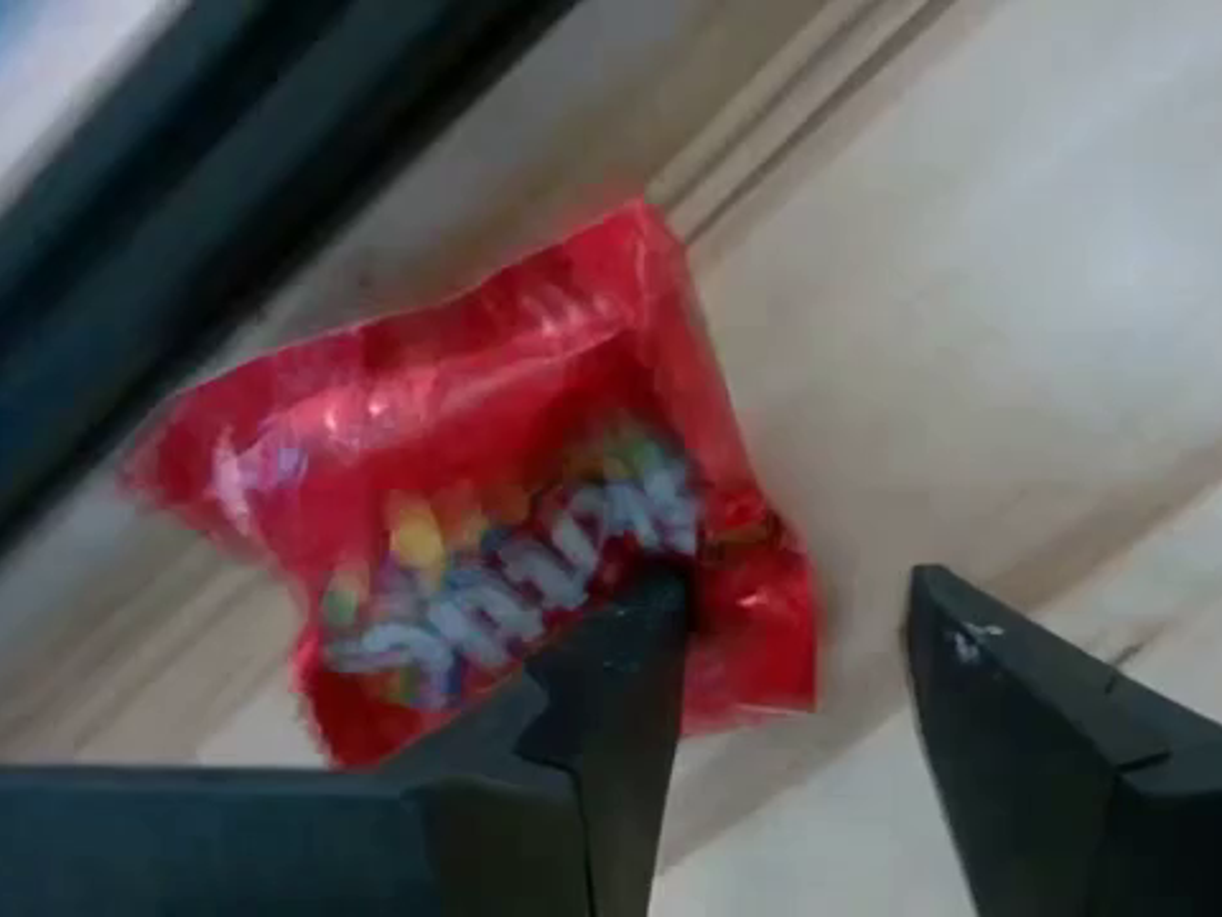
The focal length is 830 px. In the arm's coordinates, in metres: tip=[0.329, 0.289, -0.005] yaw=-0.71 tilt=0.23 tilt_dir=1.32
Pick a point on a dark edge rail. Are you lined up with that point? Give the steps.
Dark edge rail: pixel (194, 243)
Where the gripper would land: (807, 609)
Gap right in the image ≈ -0.072 m
Gap up in the image ≈ 0.047 m
Image right, in the arm's axes = (cos(yaw), sin(yaw)) = (cos(-0.71), sin(-0.71)) = (0.758, -0.652)
Image up, in the arm's axes = (-sin(yaw), cos(yaw)) = (0.652, 0.758)
Move = gap right × image right + gap up × image up = -0.072 × (0.758, -0.652) + 0.047 × (0.652, 0.758) = (-0.024, 0.083) m
Goal = tip + move = (0.329, 0.289) + (-0.024, 0.083) = (0.305, 0.372) m
Length of the move = √((-0.024)² + 0.083²) = 0.086 m
Lined up (within 0.02 m)? 0.086 ≥ 0.02, so no
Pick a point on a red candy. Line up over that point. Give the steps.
Red candy: pixel (484, 520)
Where the gripper would land: (807, 609)
Gap right in the image ≈ -0.038 m
Gap up in the image ≈ 0.015 m
Image right, in the arm's axes = (cos(yaw), sin(yaw)) = (cos(-0.71), sin(-0.71)) = (0.758, -0.652)
Image up, in the arm's axes = (-sin(yaw), cos(yaw)) = (0.652, 0.758)
Move = gap right × image right + gap up × image up = -0.038 × (0.758, -0.652) + 0.015 × (0.652, 0.758) = (-0.019, 0.036) m
Goal = tip + move = (0.329, 0.289) + (-0.019, 0.036) = (0.310, 0.325) m
Length of the move = √((-0.019)² + 0.036²) = 0.041 m
Lined up already (within 0.02 m)? 0.041 ≥ 0.02, so no
